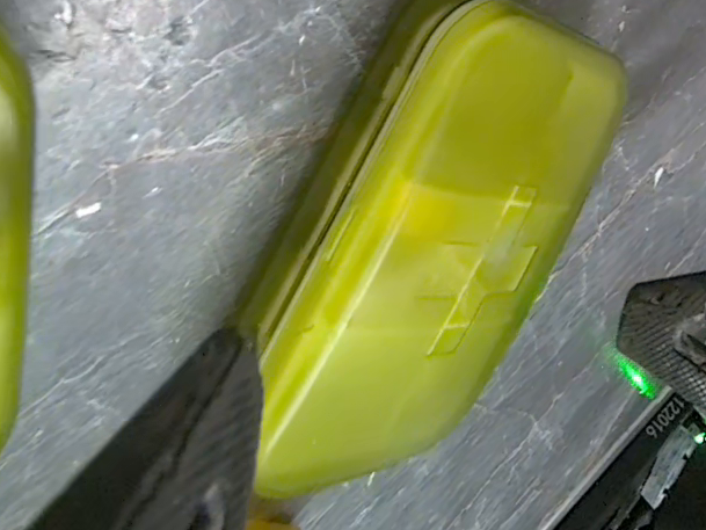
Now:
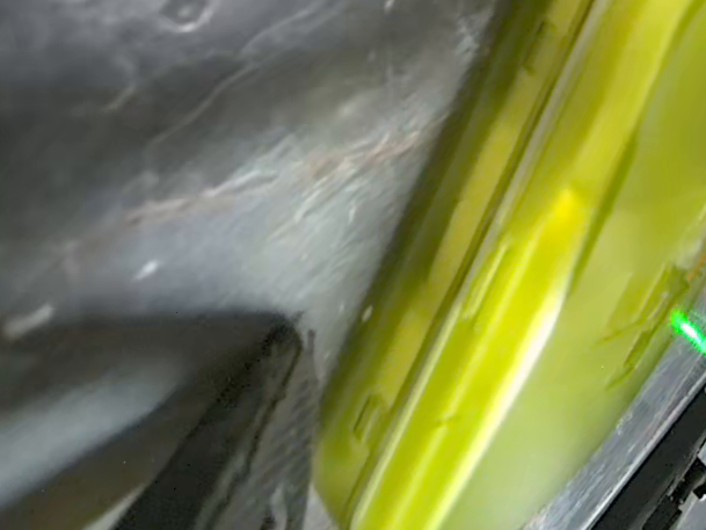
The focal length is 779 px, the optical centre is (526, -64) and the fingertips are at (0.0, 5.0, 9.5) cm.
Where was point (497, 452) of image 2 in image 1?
[338, 368]
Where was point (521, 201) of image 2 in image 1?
[365, 180]
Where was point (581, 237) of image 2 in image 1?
[401, 211]
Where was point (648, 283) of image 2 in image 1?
[467, 265]
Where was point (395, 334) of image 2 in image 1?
[284, 266]
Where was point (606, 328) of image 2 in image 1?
[427, 290]
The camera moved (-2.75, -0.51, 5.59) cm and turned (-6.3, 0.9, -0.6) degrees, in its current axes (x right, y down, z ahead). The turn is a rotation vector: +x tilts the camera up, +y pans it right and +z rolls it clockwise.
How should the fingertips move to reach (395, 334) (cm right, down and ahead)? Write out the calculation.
In image 1: (284, 266)
Lens distortion: small
Without the rotation = (284, 266) rotated by (6.3, -0.9, 0.6) degrees = (277, 168)
Shift in y = 168 − 334 = -166 px
Pixels from centre = 168 − (-64) = 232 px
Depth = (focal length × move down − pixels from centre × move ahead) / shift = (779 × (-0.51) − 232 × 5.59) / (-166) = (-397.29 − 1296.88) / (-166) = -1694.17 / (-166) = 10.2 cm
Right of the camera ≈ -1.7 cm
Down from the camera ≈ 4.9 cm
From the fingertips = (right, down, depth) − fingertips = (-1.7, 4.9, 10.2) − (0.0, 5.0, 9.5) = (-1.7, -0.1, 0.7) cm
Would closing now pinch that exact spot? maybe
